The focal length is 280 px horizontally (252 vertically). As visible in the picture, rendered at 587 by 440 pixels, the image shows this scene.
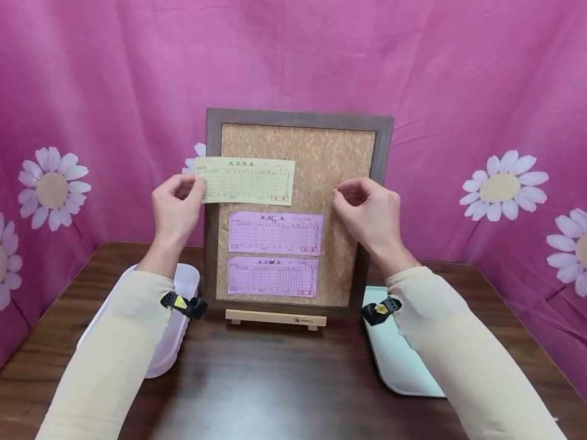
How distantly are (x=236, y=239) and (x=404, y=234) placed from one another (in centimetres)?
45.5

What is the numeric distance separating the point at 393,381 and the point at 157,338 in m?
0.395

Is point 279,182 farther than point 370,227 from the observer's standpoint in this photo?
Yes

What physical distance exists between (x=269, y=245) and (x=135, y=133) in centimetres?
37.0

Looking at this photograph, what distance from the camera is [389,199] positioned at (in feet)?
1.284

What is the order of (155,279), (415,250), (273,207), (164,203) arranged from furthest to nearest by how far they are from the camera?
(415,250) → (273,207) → (164,203) → (155,279)

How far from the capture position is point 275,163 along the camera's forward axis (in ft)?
1.549

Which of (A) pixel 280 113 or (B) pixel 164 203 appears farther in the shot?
(A) pixel 280 113

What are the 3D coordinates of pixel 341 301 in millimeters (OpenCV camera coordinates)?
(89, 172, 547)

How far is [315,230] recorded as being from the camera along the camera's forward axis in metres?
0.506

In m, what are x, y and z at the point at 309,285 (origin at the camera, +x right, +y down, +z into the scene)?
(0.029, 0.136, 0.532)

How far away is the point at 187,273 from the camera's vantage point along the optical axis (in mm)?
593

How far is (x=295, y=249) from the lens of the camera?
0.512m

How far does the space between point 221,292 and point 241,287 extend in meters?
0.040

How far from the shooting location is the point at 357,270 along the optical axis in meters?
0.534

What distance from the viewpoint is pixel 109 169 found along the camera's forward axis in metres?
0.581

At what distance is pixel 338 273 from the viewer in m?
0.530

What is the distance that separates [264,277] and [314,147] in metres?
0.272

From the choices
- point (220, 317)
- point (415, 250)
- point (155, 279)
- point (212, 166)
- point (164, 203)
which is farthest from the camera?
point (415, 250)

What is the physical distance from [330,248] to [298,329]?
0.667 ft

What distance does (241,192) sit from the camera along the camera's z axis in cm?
47.5

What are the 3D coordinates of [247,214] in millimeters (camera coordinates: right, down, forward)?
(-81, -11, 492)
